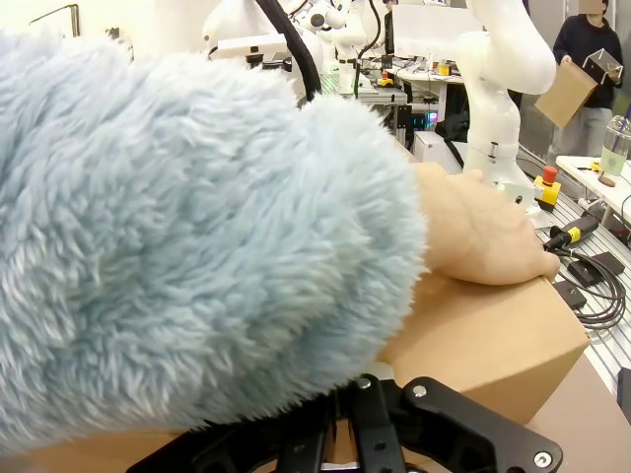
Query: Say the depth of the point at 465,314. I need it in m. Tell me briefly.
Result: Depth: 0.182 metres.
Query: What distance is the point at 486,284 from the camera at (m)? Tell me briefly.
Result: Depth: 0.199 metres.
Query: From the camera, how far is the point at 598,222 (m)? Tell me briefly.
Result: Somewhere near 0.709 metres.
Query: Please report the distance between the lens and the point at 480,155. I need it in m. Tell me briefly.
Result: Estimated at 0.651 metres.
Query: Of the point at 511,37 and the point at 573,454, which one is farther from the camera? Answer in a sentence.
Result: The farther one is the point at 511,37.
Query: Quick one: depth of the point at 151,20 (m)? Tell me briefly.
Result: Estimated at 2.538 metres.
